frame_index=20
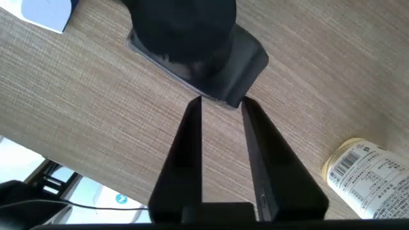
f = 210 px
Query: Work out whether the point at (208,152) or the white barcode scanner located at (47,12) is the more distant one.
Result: the point at (208,152)
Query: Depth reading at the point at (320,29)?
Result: roughly 0.189 m
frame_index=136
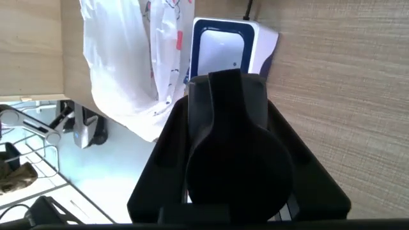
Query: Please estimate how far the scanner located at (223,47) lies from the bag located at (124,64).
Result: roughly 0.249 m
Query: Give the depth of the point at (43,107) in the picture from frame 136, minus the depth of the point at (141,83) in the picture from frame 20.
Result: 2.169 m
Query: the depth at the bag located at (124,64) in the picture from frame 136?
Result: roughly 0.420 m
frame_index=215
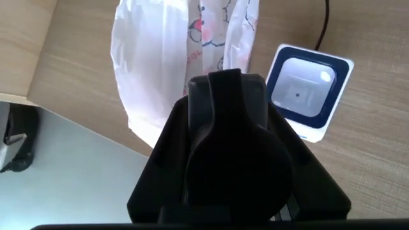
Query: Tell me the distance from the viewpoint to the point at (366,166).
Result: roughly 0.286 m
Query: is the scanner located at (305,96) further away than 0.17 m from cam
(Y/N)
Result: Y
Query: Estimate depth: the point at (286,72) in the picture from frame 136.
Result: roughly 0.272 m
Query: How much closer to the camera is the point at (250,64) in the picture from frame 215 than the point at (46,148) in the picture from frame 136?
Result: 2.481 m
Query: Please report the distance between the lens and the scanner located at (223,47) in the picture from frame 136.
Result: roughly 0.251 m
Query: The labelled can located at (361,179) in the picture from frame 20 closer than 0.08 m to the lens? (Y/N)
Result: N
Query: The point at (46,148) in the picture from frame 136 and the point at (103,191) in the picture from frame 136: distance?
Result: roughly 1.425 m
